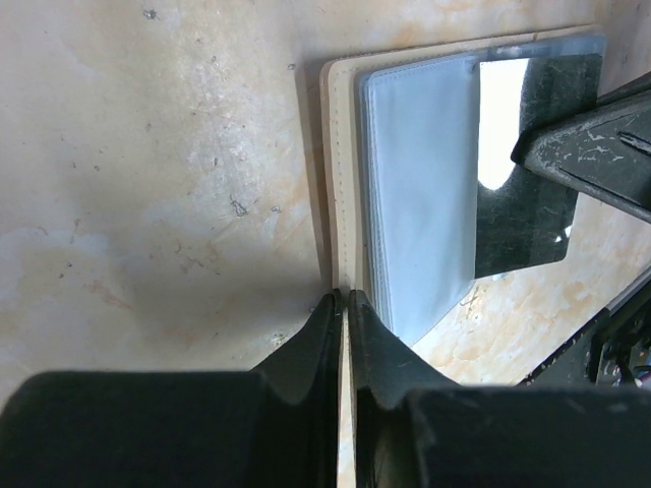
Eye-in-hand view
* **camera depth of the spot at x=31, y=264:** 98 mm
* **depth at the spot at x=594, y=140:** 161 mm
* **distance from camera to the spot at x=350, y=281:** 152 mm
* **farther from viewpoint the spot at x=234, y=337 vs the spot at x=5, y=60:** The spot at x=234, y=337
* **the spot at x=290, y=118 z-depth:** 122 mm
* **depth reading for the spot at x=366, y=29:** 126 mm
